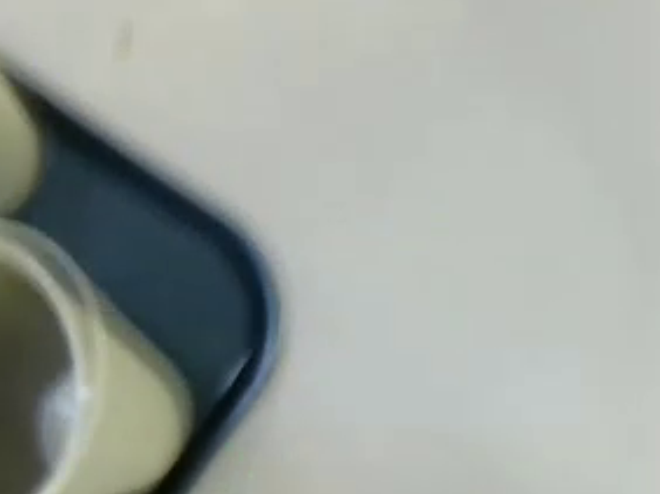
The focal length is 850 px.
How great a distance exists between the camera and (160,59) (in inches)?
16.19

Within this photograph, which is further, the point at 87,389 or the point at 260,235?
the point at 260,235

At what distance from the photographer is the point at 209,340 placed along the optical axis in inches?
14.58

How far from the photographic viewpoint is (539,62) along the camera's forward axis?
402 millimetres

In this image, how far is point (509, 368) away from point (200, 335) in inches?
5.40

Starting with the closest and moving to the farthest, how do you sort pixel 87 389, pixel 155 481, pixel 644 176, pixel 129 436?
pixel 87 389, pixel 129 436, pixel 155 481, pixel 644 176

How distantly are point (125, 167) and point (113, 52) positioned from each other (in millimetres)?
68

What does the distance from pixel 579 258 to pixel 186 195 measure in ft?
0.591

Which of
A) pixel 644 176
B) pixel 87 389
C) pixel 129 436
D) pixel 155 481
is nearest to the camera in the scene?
pixel 87 389

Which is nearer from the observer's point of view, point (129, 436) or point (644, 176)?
point (129, 436)

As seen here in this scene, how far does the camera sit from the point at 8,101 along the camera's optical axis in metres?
0.352

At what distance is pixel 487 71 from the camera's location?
1.317 feet

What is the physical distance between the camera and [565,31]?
16.00 inches

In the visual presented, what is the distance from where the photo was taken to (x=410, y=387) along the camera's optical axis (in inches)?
14.30

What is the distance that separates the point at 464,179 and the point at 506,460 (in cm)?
12.9

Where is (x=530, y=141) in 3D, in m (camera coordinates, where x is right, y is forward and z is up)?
(0.094, 0.391, 0.050)

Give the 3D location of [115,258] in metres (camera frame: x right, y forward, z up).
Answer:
(-0.099, 0.382, -0.005)

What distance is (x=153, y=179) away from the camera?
1.248 feet

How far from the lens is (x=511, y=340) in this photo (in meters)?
0.366

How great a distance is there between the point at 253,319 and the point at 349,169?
8.2 centimetres

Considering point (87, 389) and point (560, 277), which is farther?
point (560, 277)

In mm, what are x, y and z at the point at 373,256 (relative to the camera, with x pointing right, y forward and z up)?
(19, 379, -4)

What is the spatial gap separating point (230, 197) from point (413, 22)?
125 mm
